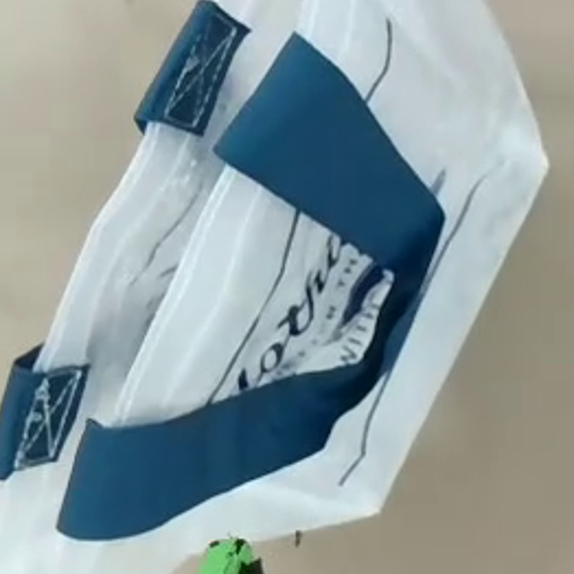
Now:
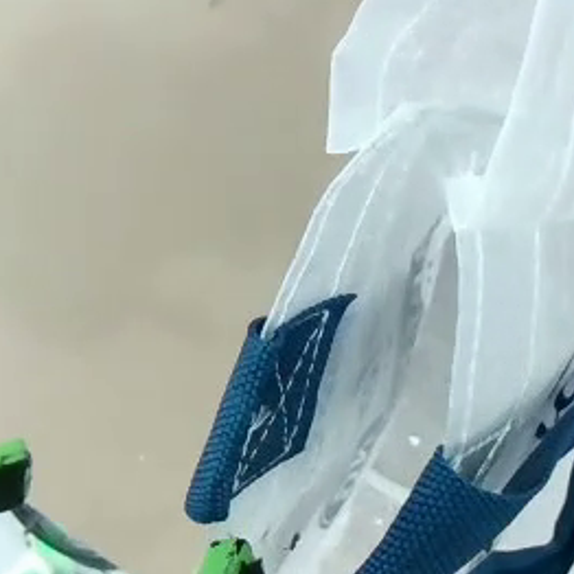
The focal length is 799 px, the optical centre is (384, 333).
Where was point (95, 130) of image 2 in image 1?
[12, 96]
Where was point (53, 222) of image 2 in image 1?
out of view
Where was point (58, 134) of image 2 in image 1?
out of view
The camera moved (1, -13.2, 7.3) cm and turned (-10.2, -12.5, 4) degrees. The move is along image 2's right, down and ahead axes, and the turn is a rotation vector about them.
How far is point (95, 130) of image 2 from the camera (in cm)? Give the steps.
Same point in image 1: (12, 96)
Lens distortion: too large to triangulate
Depth ~ 48.6 cm
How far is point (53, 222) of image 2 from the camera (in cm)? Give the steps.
Same point in image 1: out of view, so can't triangulate
Depth ~ 52.3 cm
